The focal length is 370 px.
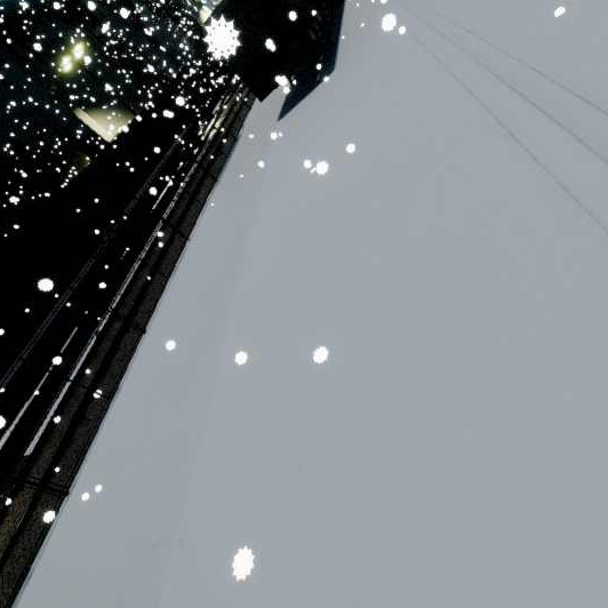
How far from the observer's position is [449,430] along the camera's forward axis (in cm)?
286

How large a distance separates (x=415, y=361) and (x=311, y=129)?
27.8 ft

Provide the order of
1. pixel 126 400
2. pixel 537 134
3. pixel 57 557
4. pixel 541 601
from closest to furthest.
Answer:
pixel 541 601 → pixel 537 134 → pixel 57 557 → pixel 126 400

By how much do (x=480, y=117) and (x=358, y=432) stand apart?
4.40 m

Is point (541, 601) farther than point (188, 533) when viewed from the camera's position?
No

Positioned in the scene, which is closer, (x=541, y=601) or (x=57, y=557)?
(x=541, y=601)

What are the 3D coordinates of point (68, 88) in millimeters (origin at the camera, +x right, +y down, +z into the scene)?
(-18795, -17178, 28236)

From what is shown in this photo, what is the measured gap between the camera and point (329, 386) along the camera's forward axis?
398cm

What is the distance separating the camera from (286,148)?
419 inches

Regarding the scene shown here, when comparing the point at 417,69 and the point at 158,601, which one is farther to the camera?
the point at 417,69

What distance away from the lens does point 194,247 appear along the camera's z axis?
11940 millimetres

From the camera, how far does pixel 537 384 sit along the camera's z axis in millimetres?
2620

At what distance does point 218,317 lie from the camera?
8.18m

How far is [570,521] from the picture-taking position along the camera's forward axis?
2.13 metres

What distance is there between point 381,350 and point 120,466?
18.8 ft

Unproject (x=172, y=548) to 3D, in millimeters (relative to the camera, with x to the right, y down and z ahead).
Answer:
(-1766, 3253, 4978)

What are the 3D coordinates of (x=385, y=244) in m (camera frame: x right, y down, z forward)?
(1.06, -0.78, 4.73)

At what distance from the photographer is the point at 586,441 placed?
7.44ft

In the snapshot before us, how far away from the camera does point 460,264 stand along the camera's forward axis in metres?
3.70

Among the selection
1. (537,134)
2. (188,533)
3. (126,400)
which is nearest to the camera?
(537,134)

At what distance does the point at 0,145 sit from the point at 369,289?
129 feet

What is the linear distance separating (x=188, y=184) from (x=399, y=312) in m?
18.2

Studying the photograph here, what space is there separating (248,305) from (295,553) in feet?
13.0
